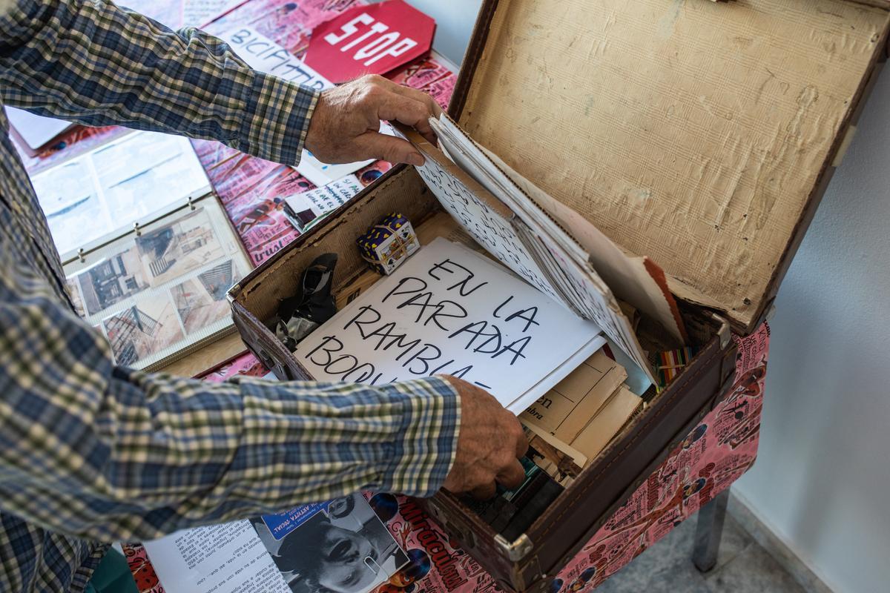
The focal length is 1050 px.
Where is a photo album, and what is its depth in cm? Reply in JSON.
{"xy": [143, 245], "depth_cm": 136.1}
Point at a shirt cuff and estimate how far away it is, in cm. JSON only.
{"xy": [423, 438], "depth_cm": 89.7}
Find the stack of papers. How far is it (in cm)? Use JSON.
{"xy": [544, 240], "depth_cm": 92.6}
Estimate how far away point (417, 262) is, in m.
1.15
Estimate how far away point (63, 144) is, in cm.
156.0
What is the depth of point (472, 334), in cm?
106.7
